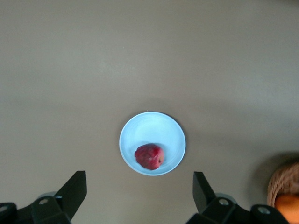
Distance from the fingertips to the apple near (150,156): 35.3 centimetres.
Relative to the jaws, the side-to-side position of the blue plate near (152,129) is 1.3 centimetres to the right.
